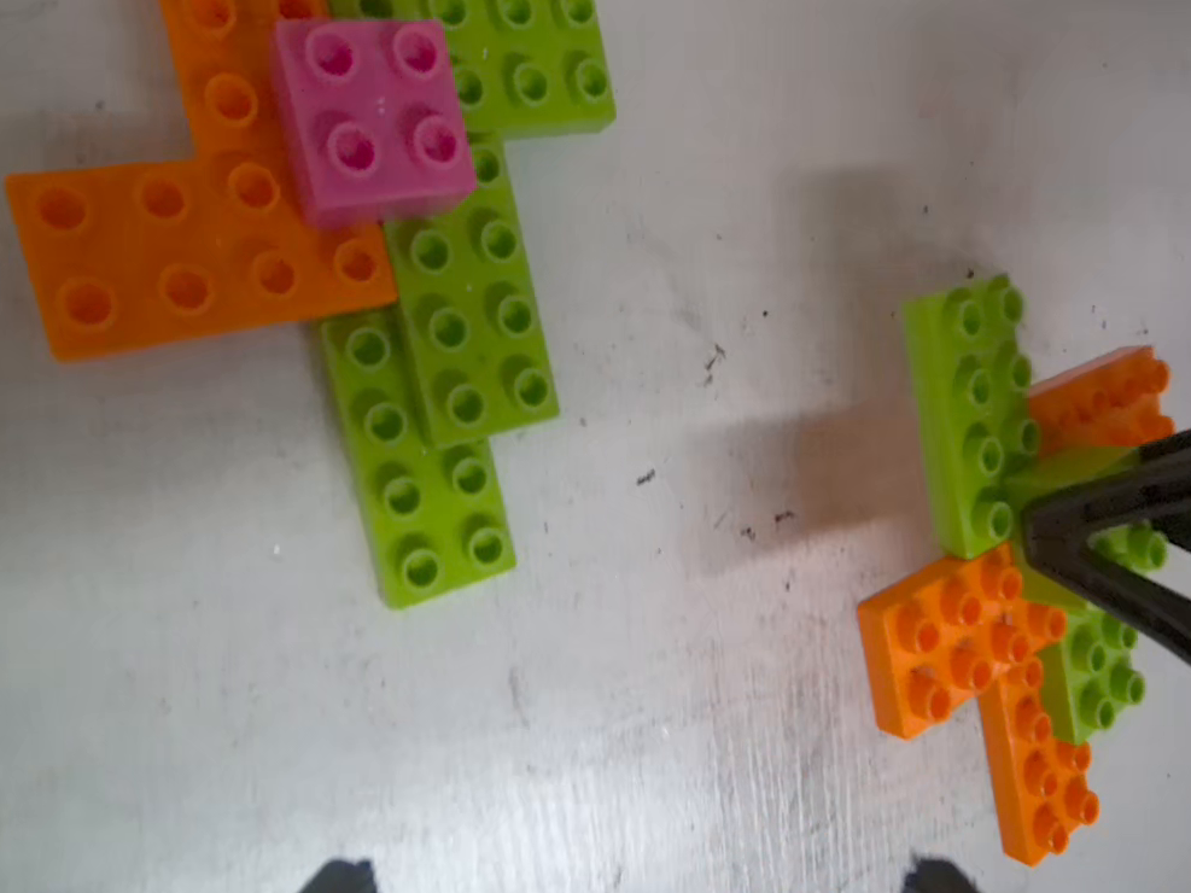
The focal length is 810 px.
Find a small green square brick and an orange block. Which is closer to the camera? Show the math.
Small green square brick: at (424, 489), depth ~ 18.2 cm
Orange block: at (955, 630), depth ~ 22.6 cm
Depths: 18.2 < 22.6
Answer: small green square brick
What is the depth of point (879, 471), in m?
0.269
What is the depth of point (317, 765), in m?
0.185
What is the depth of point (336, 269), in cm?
16.5
